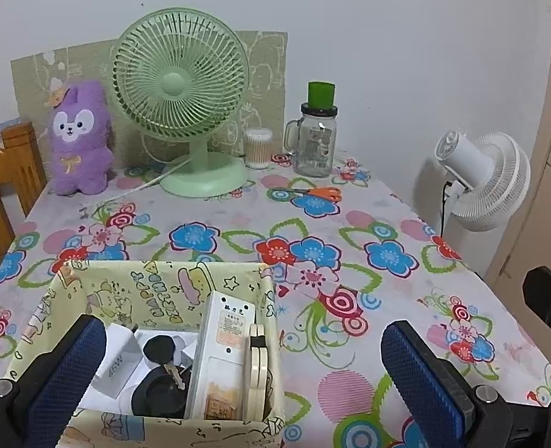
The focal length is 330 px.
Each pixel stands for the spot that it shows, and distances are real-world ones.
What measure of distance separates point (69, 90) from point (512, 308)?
5.680 ft

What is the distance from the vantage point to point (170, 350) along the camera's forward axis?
0.933 feet

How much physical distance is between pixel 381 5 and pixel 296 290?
67.7 cm

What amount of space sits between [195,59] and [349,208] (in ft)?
1.149

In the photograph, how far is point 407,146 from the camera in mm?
874

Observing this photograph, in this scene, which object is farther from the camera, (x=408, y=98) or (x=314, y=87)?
(x=408, y=98)

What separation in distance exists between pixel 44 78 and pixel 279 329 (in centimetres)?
65.4

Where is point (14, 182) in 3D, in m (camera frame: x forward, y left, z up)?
(0.561, 0.570, 0.094)

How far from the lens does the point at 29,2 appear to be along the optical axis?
0.414 meters

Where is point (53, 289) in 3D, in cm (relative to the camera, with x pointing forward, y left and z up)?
(23.9, 19.2, -5.8)

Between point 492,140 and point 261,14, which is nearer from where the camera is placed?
point 261,14

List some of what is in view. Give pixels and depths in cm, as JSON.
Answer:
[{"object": "white floor fan", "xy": [484, 180], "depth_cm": 75.2}, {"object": "green desk fan", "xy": [184, 104], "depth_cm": 45.1}, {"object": "cotton swab jar", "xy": [258, 147], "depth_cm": 67.5}, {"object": "white charger", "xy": [116, 359], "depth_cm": 24.6}, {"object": "white power strip", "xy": [224, 354], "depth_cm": 25.5}, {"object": "green lid", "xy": [321, 96], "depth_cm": 59.0}]

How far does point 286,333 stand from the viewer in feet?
1.130

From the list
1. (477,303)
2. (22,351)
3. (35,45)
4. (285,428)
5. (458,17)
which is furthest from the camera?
(458,17)

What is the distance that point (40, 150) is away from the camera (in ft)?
1.930

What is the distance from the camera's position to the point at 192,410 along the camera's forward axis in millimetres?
219

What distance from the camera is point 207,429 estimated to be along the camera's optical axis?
0.161 metres

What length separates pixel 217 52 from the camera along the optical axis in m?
0.419
